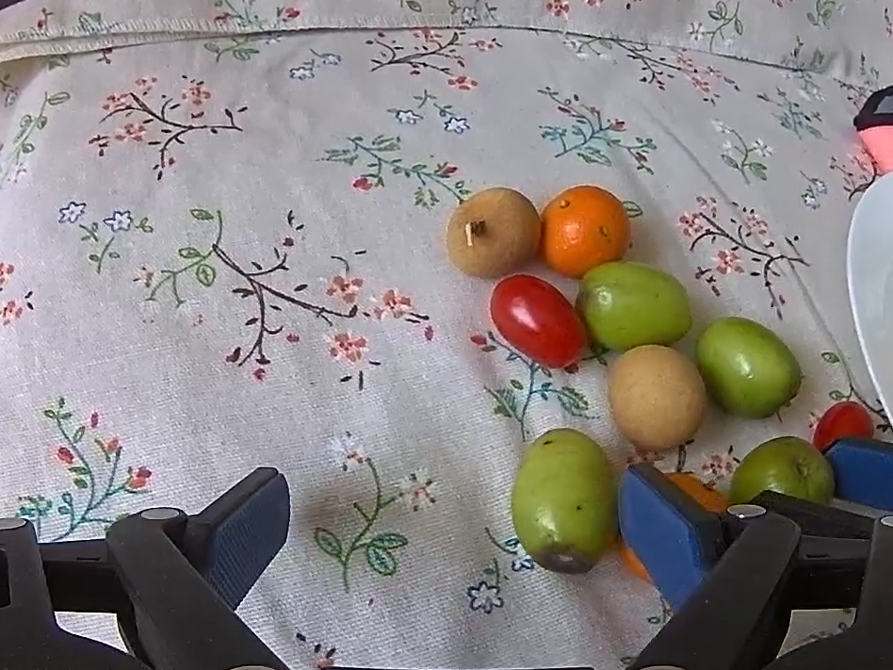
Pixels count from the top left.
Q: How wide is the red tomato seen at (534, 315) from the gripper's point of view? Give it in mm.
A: 21 mm
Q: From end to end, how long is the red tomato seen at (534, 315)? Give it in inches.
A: 1.3 in
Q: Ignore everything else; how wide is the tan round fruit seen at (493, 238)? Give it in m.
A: 0.028 m
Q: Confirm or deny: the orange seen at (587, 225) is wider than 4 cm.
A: no
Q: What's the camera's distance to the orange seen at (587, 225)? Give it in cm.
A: 21.3 cm
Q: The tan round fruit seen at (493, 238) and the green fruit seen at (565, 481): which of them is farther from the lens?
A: the tan round fruit
